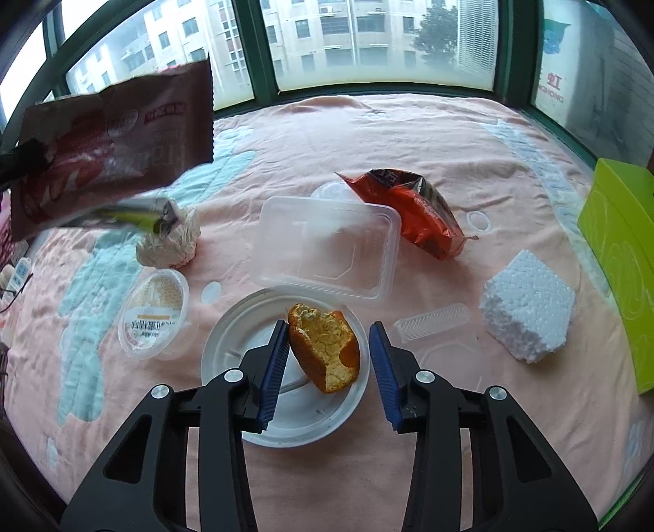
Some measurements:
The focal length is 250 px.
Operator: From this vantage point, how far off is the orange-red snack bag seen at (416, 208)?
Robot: About 141 mm from the camera.
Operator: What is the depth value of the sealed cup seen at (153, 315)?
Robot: That's 138 mm.
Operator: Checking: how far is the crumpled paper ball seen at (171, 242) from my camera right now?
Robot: Somewhere near 172 mm.
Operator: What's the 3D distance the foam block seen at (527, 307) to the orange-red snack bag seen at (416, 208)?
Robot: About 91 mm, straight-line.
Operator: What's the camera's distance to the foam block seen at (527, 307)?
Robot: 112 mm, roughly.
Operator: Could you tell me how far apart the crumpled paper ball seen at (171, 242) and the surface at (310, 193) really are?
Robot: Around 134 mm.
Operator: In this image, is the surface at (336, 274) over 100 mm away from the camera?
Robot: yes
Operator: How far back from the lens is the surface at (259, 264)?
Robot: The depth is 190 mm.
